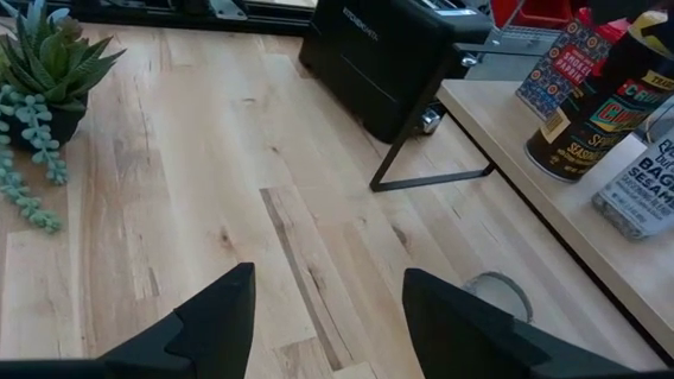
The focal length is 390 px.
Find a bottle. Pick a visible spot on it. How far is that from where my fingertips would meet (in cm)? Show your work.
Where the fingertips would meet: pixel (333, 282), depth ≈ 10.9 cm
Bottle: pixel (628, 87), depth ≈ 23.9 cm
Forward = object depth - fingertip depth = 23.9 - 10.9 = 13.0 cm
Right of the fingertips ≈ 19.7 cm
Down from the fingertips ≈ -9.9 cm
Straight-line distance = √(forward² + right² + down²) = √(13.0² + 19.7² + (-9.9)²) = 25.6 cm
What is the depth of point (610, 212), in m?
0.26
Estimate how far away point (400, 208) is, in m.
0.44
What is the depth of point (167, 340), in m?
0.06
